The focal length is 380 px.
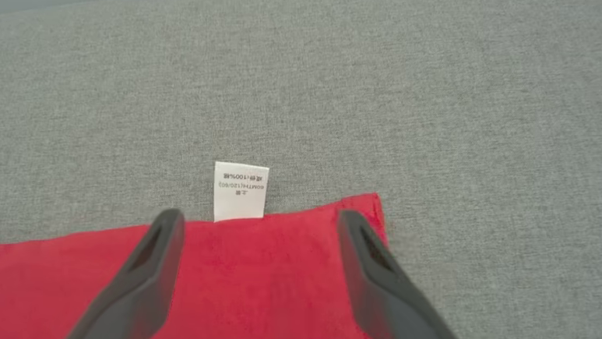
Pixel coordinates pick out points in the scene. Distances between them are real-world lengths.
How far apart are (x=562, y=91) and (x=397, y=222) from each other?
0.133m

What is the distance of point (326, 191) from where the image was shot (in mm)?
208

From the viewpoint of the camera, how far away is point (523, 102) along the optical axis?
0.241 meters

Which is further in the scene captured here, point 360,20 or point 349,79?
point 360,20

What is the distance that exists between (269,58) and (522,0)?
0.176 meters

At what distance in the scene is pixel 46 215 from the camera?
0.626ft

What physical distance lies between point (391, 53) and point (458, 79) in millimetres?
42

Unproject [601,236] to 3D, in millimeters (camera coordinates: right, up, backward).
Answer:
(150, -34, -211)

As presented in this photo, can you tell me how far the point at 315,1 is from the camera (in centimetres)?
27.3

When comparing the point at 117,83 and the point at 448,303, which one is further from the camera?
the point at 117,83

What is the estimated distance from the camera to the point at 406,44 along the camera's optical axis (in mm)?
257

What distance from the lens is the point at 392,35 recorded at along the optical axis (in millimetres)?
260

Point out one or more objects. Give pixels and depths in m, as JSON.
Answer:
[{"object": "white label", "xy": [241, 191], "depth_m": 0.192}]

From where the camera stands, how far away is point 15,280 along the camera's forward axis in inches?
6.88

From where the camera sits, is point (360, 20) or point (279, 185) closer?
point (279, 185)

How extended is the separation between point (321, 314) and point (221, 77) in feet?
0.489

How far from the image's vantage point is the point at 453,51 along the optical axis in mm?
256

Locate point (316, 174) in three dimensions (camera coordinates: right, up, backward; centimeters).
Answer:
(0.8, -0.3, -21.2)
